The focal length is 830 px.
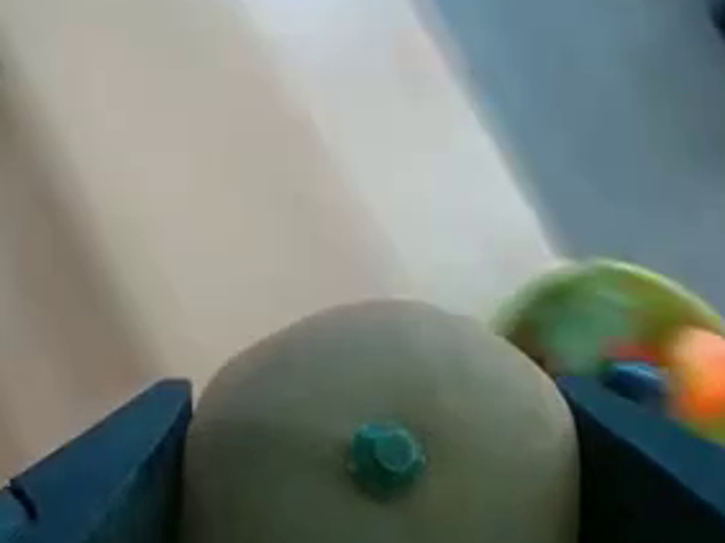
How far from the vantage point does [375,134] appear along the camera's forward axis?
1.129 ft

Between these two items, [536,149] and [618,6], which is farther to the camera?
[618,6]

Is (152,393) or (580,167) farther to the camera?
(580,167)

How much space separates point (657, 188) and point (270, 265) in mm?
2009

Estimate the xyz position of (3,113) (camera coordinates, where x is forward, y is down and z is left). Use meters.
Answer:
(0.416, -0.081, 0.184)

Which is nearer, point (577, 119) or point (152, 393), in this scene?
point (152, 393)

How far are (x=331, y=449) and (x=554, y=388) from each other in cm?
3.0

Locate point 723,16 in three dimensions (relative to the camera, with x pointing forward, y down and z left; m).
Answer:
(2.536, -0.752, -1.059)

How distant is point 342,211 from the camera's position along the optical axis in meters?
0.323

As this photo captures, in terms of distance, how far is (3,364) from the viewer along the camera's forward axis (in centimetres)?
37.6

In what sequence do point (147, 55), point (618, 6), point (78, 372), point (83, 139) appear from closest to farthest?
point (83, 139)
point (147, 55)
point (78, 372)
point (618, 6)

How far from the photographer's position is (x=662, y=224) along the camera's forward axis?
2110 millimetres

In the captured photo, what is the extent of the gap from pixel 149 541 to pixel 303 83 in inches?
10.65

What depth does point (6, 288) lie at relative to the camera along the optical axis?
0.388 m

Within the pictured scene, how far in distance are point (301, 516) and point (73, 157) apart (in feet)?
0.719

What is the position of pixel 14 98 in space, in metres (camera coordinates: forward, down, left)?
(0.269, -0.057, 0.116)

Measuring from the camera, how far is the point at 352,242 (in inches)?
12.61

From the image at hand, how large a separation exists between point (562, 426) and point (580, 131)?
6.759ft

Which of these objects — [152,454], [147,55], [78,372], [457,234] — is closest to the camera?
[152,454]

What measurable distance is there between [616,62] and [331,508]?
231.2 centimetres

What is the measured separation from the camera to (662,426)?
0.089 meters

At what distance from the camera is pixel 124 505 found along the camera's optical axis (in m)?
0.074

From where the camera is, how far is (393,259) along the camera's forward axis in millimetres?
328
